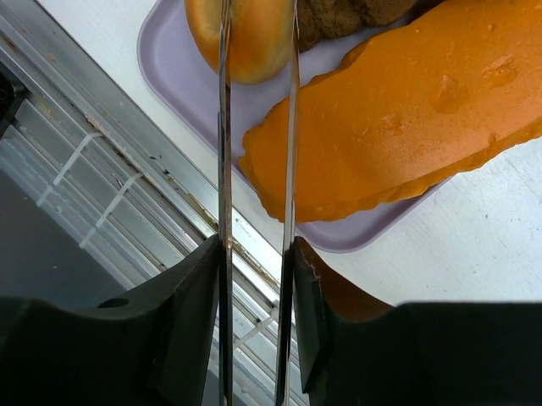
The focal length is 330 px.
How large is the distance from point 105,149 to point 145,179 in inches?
1.71

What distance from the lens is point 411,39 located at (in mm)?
175

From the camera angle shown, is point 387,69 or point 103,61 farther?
point 103,61

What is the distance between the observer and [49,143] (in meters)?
0.287

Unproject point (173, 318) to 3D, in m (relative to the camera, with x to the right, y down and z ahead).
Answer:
(-0.022, 0.025, 0.075)

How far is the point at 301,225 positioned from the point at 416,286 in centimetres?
10.1

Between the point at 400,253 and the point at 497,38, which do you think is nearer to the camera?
the point at 497,38

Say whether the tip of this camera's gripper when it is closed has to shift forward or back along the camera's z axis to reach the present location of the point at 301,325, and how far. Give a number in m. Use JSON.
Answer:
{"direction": "back", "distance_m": 0.043}

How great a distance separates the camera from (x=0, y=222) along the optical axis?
1.029 feet

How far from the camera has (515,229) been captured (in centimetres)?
23.0

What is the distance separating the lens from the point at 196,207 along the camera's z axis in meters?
0.281

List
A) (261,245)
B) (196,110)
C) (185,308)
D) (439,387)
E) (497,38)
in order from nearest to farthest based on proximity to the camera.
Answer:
(439,387)
(185,308)
(497,38)
(196,110)
(261,245)

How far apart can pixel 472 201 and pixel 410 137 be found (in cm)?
8.8

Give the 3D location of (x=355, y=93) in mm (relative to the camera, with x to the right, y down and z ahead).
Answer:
(47, -65, 186)

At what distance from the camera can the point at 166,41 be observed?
9.27 inches

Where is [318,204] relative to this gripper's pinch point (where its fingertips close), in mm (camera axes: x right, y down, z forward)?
(35, -19, 52)

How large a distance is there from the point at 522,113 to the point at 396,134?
0.199ft

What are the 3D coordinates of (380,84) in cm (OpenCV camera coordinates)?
(6.0, -6.8, 18.2)

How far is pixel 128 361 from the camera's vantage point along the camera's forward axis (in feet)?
0.184

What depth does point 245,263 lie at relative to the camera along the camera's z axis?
0.284 metres

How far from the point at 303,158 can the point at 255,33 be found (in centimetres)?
7.2

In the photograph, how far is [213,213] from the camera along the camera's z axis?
10.93 inches

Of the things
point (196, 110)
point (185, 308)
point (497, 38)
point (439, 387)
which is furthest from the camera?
point (196, 110)

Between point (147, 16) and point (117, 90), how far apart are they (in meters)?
0.067

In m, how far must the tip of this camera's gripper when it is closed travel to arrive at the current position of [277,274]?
0.138

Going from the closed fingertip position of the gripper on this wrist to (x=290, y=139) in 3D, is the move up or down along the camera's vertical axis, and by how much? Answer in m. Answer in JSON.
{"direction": "up", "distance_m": 0.057}

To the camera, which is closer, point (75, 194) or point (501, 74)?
point (501, 74)
